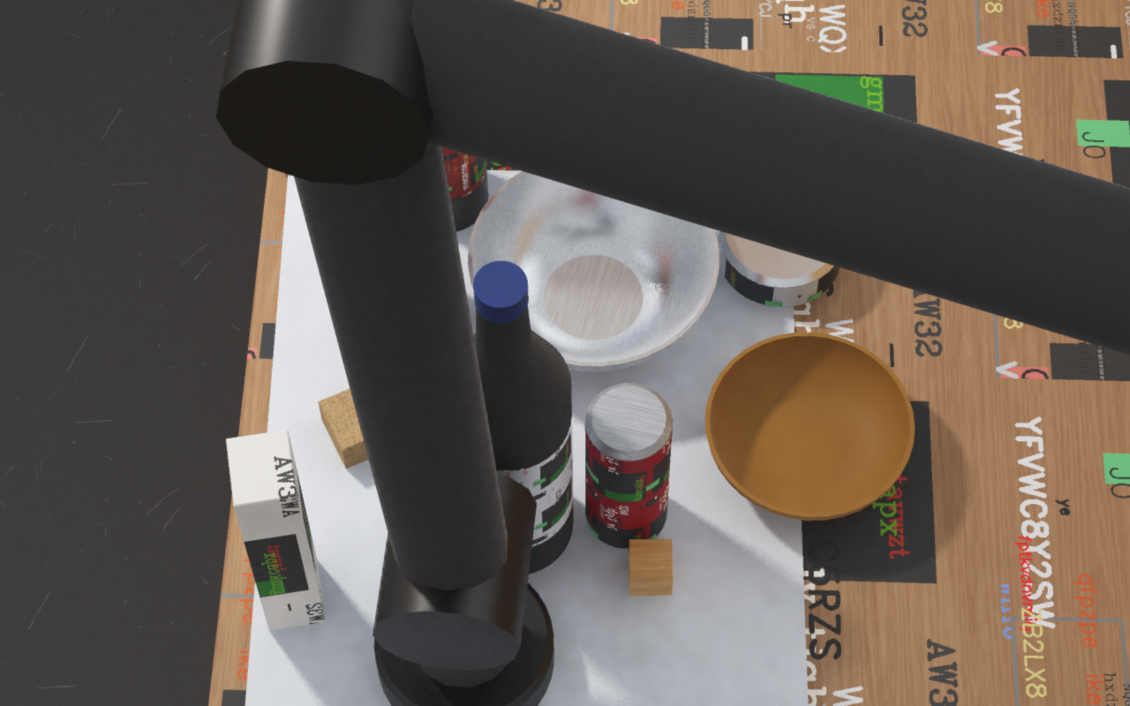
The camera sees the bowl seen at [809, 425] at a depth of 1.65 m.
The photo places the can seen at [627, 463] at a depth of 1.50 m.
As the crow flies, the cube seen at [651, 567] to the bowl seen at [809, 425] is 0.16 m.
